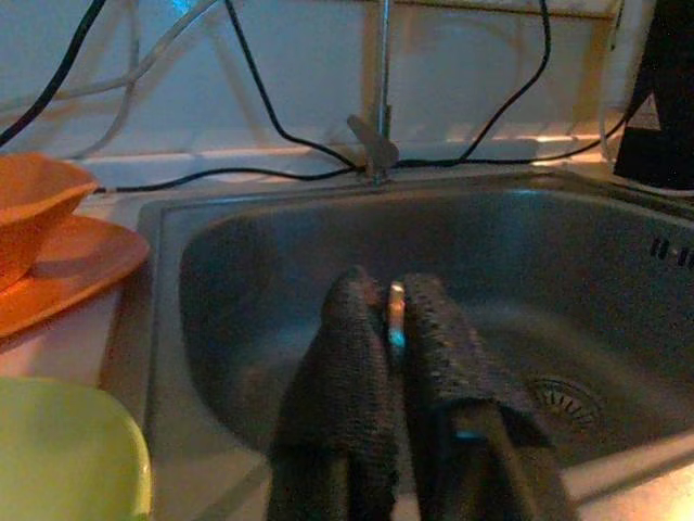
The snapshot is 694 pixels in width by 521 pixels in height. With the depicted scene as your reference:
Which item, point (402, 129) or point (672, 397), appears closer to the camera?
point (672, 397)

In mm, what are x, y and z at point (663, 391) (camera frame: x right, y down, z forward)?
(294, 122, 409)

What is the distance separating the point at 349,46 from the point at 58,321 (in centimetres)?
39.1

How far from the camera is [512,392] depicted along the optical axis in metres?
0.062

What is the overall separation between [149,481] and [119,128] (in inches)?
15.97

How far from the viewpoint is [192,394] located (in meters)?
0.180

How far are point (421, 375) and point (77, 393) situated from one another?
5.87 inches

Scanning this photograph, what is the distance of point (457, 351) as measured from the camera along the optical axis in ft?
0.213

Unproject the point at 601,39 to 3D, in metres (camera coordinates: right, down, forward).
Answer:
(0.335, -0.295, 0.581)

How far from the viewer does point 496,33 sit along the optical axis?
521 millimetres

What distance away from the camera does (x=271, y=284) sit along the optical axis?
0.402 metres

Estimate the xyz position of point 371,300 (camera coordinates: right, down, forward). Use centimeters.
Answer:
(0.4, 0.8, 8.5)

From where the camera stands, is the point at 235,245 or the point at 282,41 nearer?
the point at 235,245

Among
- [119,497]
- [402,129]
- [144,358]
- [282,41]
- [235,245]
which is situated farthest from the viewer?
[402,129]

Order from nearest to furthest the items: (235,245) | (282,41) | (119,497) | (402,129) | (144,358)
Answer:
(119,497) → (144,358) → (235,245) → (282,41) → (402,129)

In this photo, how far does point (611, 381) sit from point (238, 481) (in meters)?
0.429

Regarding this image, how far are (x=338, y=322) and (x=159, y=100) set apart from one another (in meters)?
0.442

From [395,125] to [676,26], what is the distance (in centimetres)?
31.3

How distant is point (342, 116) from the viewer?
50.2 cm

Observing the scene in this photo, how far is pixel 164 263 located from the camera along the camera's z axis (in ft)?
0.985

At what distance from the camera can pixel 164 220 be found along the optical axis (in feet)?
1.219

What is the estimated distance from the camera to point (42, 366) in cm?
19.3
